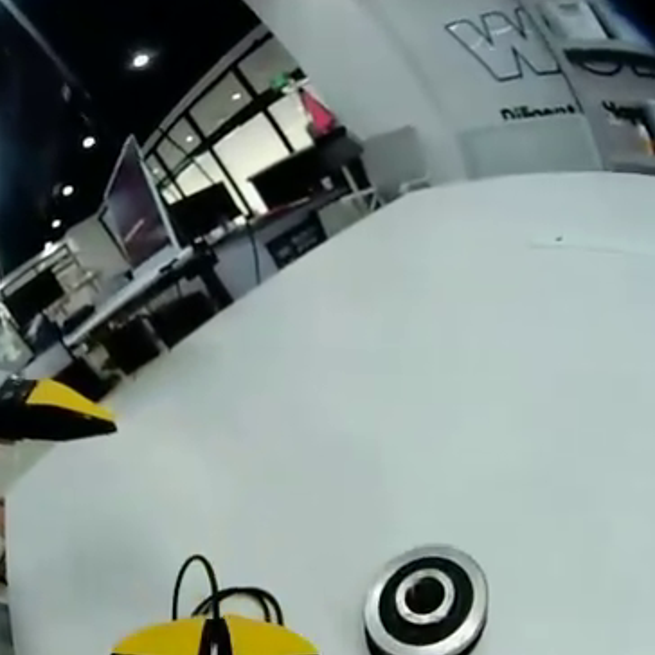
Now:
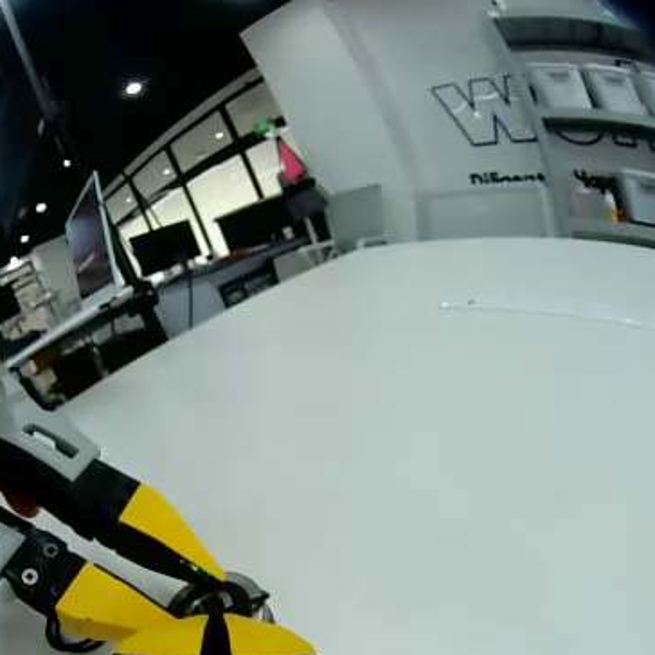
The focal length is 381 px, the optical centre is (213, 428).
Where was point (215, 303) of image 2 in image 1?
[267, 260]
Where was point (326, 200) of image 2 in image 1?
[360, 147]
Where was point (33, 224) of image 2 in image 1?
[62, 207]
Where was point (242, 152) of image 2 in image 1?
[263, 109]
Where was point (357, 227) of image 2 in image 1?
[396, 171]
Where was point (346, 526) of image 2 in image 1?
[520, 492]
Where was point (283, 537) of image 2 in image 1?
[455, 511]
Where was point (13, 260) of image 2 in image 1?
[48, 245]
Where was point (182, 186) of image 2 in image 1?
[208, 150]
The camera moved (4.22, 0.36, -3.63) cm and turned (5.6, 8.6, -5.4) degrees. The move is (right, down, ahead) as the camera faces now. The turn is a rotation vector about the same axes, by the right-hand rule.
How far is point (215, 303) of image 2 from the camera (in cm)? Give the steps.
In image 1: (267, 260)
Lens distortion: too large to triangulate
Depth by eye ≈ 203.6 cm
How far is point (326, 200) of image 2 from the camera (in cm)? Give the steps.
In image 1: (360, 147)
Lens distortion: too large to triangulate
Depth by eye ≈ 200.9 cm
